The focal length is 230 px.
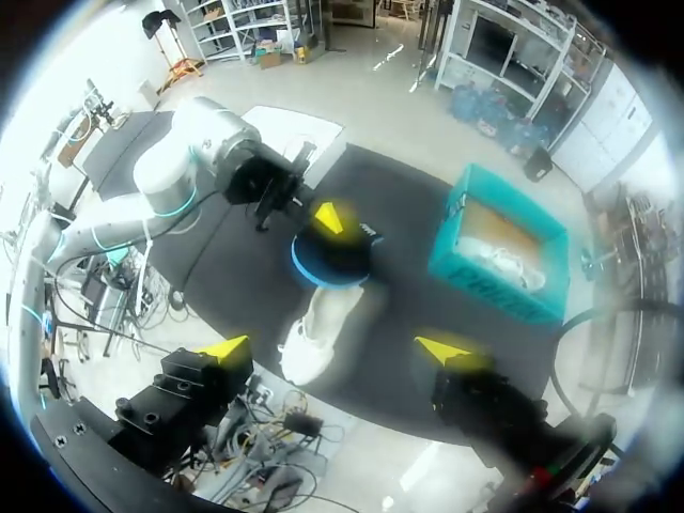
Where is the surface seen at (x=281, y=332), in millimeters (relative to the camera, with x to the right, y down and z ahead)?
(-130, 179, 521)

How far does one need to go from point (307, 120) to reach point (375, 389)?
779mm

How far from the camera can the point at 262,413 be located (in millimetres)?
984

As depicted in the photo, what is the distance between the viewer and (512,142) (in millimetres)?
1511

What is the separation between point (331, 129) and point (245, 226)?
0.378 metres

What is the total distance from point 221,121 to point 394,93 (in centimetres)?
246.1

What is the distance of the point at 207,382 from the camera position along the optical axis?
0.231 feet

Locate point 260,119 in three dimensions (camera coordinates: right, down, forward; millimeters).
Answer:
(-253, -474, 628)

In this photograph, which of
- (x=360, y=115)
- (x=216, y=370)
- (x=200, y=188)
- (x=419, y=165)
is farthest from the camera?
(x=360, y=115)

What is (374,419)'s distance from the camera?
0.445m

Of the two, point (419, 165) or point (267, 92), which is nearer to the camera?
point (419, 165)

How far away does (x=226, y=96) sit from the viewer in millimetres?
2168

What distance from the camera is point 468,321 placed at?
1.646 ft

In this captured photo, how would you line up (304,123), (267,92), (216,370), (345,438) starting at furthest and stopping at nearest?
(267,92)
(345,438)
(304,123)
(216,370)

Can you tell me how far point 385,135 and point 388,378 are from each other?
1.875 metres

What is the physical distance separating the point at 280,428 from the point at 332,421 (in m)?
0.290

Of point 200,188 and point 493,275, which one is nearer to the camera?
point 493,275

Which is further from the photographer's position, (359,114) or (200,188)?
(359,114)

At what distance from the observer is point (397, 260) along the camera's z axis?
1.839 feet

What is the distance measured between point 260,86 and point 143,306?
9.199ft

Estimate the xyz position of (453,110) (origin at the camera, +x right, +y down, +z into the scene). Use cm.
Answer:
(121.2, -151.9, 169.9)

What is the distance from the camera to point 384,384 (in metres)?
0.472

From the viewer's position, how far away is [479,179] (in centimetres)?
50.7
